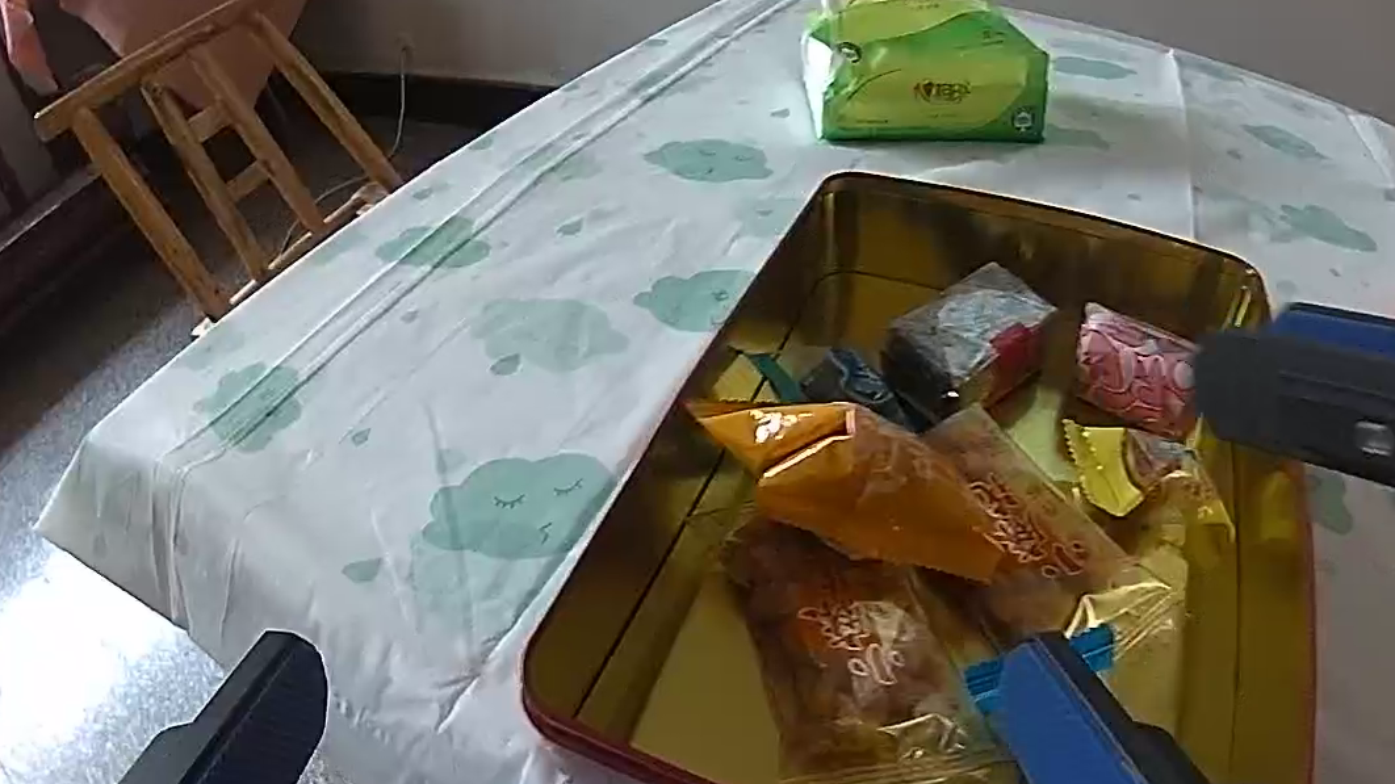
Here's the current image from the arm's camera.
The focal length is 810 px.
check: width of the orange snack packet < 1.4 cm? no
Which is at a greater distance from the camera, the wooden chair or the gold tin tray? the wooden chair
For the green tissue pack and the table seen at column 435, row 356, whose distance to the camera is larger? the green tissue pack
